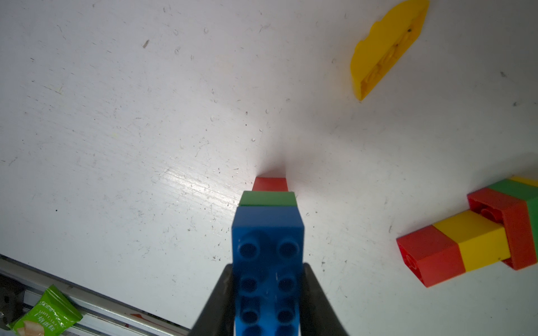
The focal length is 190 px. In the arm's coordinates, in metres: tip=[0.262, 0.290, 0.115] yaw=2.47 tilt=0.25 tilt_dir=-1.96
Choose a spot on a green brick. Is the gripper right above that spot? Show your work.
Green brick: pixel (268, 198)
Spot straight below the gripper: (268, 273)
Offset right in the picture: about -0.001 m
Offset up in the picture: about 0.031 m
Picture right, in the arm's axes = (cos(yaw), sin(yaw)) = (cos(2.47), sin(2.47)) = (-0.783, 0.622)
Picture up, in the arm's axes = (-sin(yaw), cos(yaw)) = (-0.622, -0.783)
Move = offset right * picture right + offset up * picture up = -0.001 * (-0.783, 0.622) + 0.031 * (-0.622, -0.783) = (-0.018, -0.025) m
Goal = tip + move = (0.262, 0.290) + (-0.018, -0.025) = (0.244, 0.265) m
Distance to move = sqrt((-0.018)^2 + (-0.025)^2) = 0.031 m
Lined up (within 0.02 m)? 0.031 >= 0.02, so no
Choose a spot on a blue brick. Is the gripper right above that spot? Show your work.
Blue brick: pixel (268, 232)
Spot straight below the gripper: (268, 273)
Offset right in the picture: about 0.000 m
Offset up in the picture: about 0.028 m
Picture right, in the arm's axes = (cos(yaw), sin(yaw)) = (cos(2.47), sin(2.47)) = (-0.783, 0.622)
Picture up, in the arm's axes = (-sin(yaw), cos(yaw)) = (-0.622, -0.783)
Move = offset right * picture right + offset up * picture up = 0.000 * (-0.783, 0.622) + 0.028 * (-0.622, -0.783) = (-0.017, -0.022) m
Goal = tip + move = (0.262, 0.290) + (-0.017, -0.022) = (0.245, 0.268) m
Distance to move = sqrt((-0.017)^2 + (-0.022)^2) = 0.028 m
Lined up (within 0.02 m)? 0.028 >= 0.02, so no
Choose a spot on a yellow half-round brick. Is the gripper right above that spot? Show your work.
Yellow half-round brick: pixel (387, 52)
Spot straight below the gripper: (268, 273)
Offset right in the picture: about 0.081 m
Offset up in the picture: about 0.115 m
Picture right, in the arm's axes = (cos(yaw), sin(yaw)) = (cos(2.47), sin(2.47)) = (-0.783, 0.622)
Picture up, in the arm's axes = (-sin(yaw), cos(yaw)) = (-0.622, -0.783)
Move = offset right * picture right + offset up * picture up = 0.081 * (-0.783, 0.622) + 0.115 * (-0.622, -0.783) = (-0.135, -0.040) m
Goal = tip + move = (0.262, 0.290) + (-0.135, -0.040) = (0.127, 0.250) m
Distance to move = sqrt((-0.135)^2 + (-0.040)^2) = 0.141 m
Lined up (within 0.02 m)? 0.141 >= 0.02, so no
